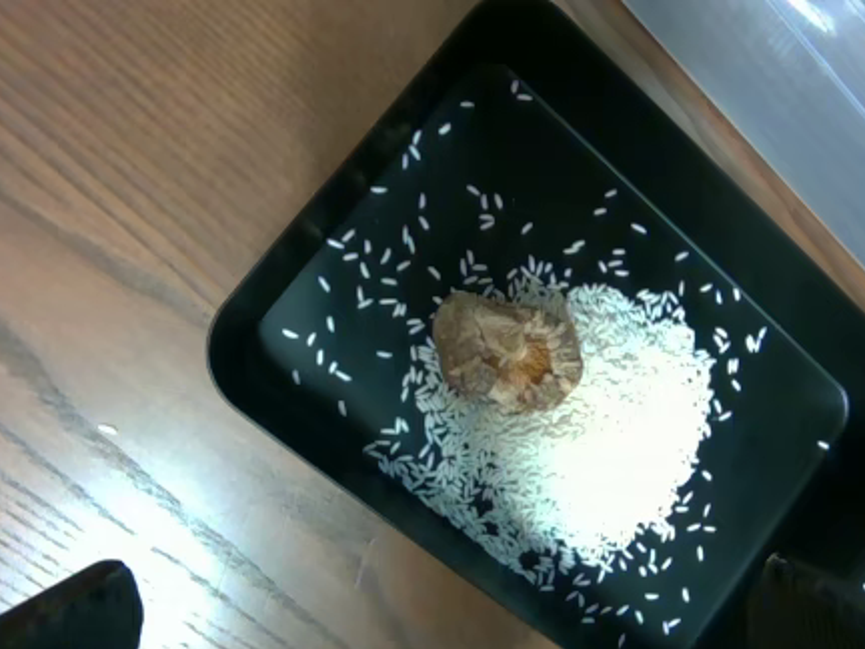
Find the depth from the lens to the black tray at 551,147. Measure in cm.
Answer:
~28.2 cm
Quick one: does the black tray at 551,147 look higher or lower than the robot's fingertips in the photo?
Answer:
Higher
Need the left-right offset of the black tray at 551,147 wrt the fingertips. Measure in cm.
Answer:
Right: 4.6 cm
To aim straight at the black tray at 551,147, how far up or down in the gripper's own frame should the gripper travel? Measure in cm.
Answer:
Up: 3.1 cm
